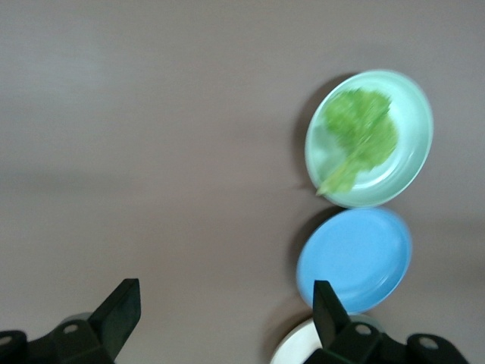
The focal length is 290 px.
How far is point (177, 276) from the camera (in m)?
0.460
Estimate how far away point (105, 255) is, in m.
0.429
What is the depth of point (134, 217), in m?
0.421
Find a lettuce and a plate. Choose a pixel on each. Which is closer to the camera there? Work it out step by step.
Lettuce: pixel (356, 117), depth ≈ 41.0 cm
Plate: pixel (359, 249), depth ≈ 49.5 cm
Comparison: 41.0 < 49.5
Closer to the camera: lettuce
